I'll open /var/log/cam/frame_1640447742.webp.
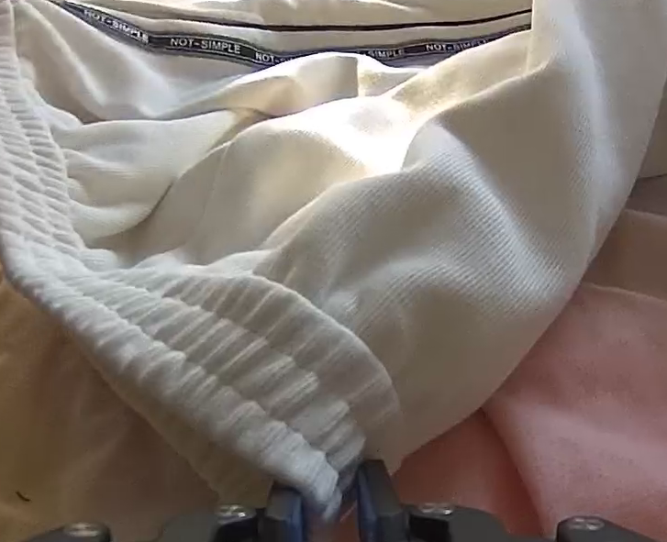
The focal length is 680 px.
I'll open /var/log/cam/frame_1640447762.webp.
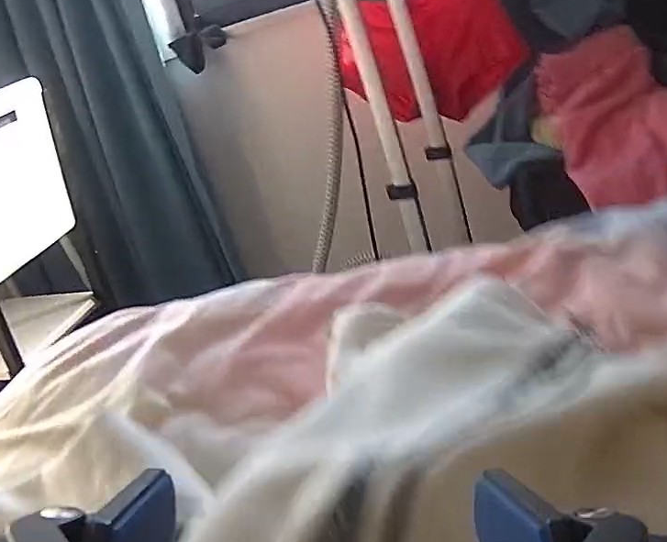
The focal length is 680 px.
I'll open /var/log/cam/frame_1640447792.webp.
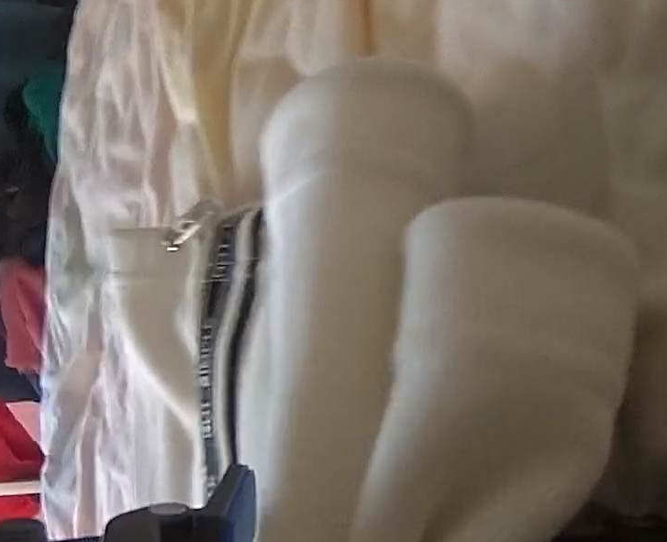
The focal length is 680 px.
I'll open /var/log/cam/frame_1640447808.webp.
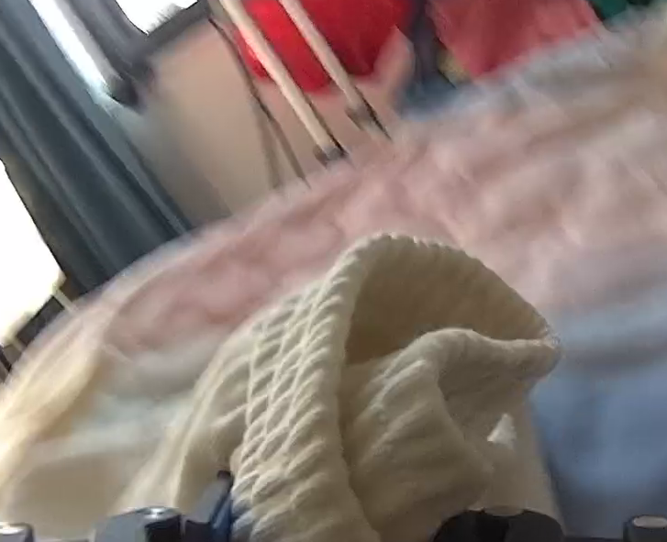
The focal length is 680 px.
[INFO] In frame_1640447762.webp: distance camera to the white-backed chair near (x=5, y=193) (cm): 129.5
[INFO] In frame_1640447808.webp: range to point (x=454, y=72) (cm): 137.6
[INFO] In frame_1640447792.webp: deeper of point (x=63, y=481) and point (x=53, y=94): point (x=53, y=94)
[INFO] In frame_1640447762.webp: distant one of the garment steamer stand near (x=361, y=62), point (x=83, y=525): garment steamer stand near (x=361, y=62)
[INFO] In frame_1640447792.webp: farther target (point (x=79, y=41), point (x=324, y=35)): point (x=79, y=41)
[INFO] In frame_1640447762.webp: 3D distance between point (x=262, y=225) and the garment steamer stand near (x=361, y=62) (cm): 90.0
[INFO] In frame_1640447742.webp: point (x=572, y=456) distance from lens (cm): 18.6
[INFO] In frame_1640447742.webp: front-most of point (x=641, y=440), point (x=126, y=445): point (x=641, y=440)
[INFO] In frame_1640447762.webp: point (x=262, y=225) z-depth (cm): 192.6
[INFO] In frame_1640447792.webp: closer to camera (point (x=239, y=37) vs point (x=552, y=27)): point (x=552, y=27)
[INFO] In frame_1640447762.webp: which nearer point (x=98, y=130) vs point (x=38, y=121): point (x=38, y=121)
